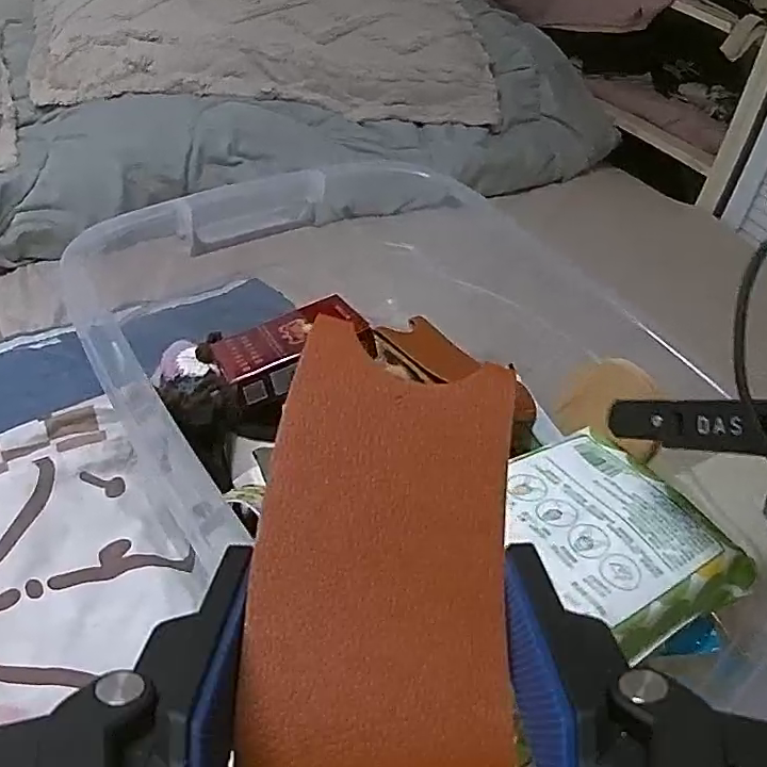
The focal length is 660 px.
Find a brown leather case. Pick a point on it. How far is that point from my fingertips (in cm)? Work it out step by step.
Where the fingertips would meet: at (374, 569), depth ≈ 13.1 cm
Brown leather case: at (371, 731), depth ≈ 8.6 cm
Forward = object depth - fingertip depth = 8.6 - 13.1 = -4.5 cm
Right of the fingertips ≈ 0.0 cm
Down from the fingertips ≈ 1.3 cm
Total distance = √(forward² + right² + down²) = √((-4.5)² + 0.0² + 1.3²) = 4.7 cm
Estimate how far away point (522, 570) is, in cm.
10.3
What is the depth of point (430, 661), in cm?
9.4
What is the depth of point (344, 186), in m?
0.421
